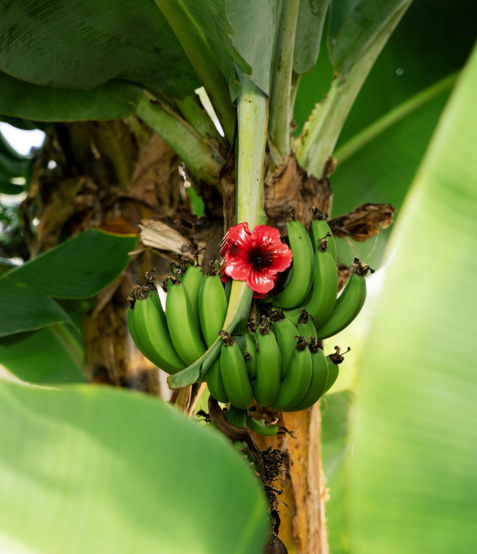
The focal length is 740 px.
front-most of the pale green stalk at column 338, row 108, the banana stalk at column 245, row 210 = banana stalk
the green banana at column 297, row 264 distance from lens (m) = 1.170
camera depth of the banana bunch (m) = 1.086
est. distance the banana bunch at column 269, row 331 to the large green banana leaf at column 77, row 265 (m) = 0.605
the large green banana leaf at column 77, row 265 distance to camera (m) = 1.545
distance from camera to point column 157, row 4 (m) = 1.223
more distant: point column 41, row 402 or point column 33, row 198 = point column 33, row 198
